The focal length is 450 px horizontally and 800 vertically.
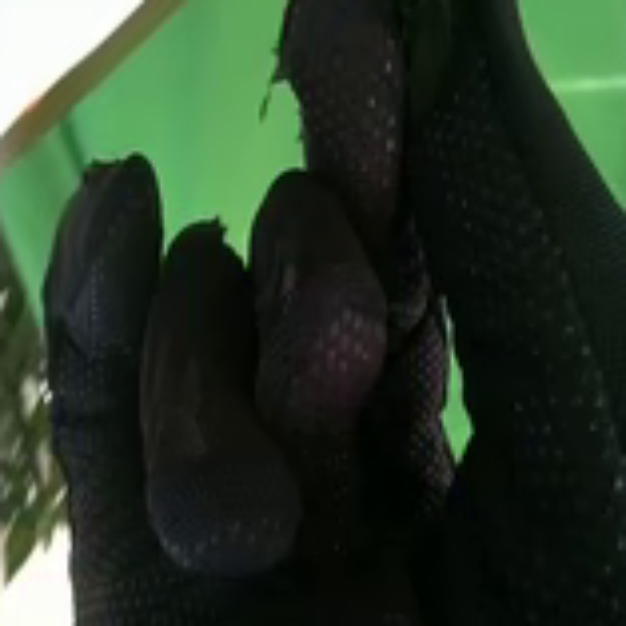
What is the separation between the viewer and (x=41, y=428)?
2.709m

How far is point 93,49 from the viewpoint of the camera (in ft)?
1.038

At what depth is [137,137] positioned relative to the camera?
116.9 cm

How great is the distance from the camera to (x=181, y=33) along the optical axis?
3.675 ft

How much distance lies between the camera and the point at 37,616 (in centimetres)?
279.8

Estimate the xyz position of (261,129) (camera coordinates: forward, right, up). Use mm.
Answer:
(1171, -138, 273)

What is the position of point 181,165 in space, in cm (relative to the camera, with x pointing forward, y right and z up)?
(118.1, -35.5, 22.3)

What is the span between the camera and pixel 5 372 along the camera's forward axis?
254.3 centimetres

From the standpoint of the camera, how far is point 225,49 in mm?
1130

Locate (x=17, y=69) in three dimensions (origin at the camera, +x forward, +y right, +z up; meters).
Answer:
(0.260, -0.182, 0.084)

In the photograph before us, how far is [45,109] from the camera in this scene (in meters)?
0.338

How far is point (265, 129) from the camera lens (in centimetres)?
117.2
